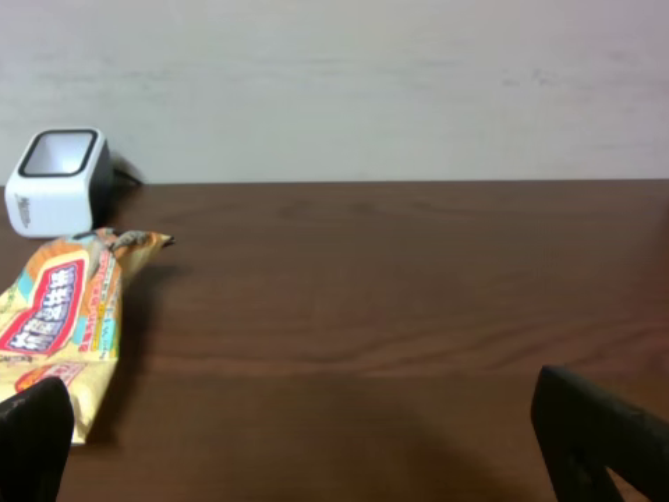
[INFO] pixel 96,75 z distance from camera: 51 centimeters.
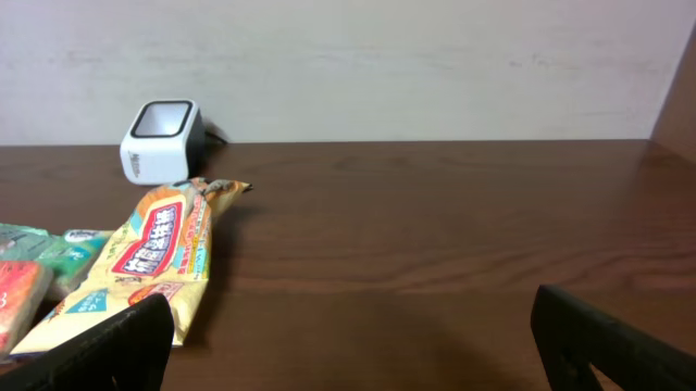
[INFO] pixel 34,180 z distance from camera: 50 centimeters.
